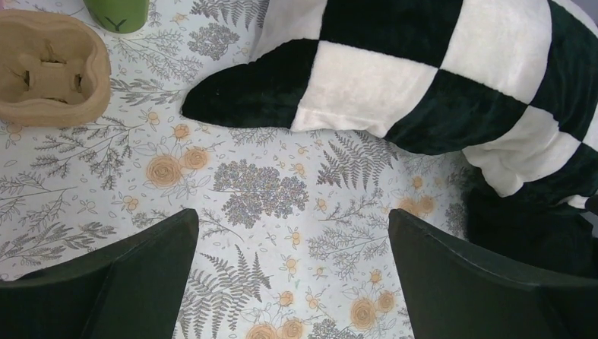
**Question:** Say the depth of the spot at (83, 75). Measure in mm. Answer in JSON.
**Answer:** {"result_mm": 331}

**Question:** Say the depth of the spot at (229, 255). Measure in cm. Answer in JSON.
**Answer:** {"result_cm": 40.3}

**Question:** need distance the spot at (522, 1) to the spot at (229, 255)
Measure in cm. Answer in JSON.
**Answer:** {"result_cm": 47.8}

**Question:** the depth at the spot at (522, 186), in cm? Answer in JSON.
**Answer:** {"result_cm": 53.0}

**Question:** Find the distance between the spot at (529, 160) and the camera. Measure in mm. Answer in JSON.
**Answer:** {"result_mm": 480}

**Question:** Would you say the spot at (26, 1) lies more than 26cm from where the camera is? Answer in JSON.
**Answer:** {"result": true}

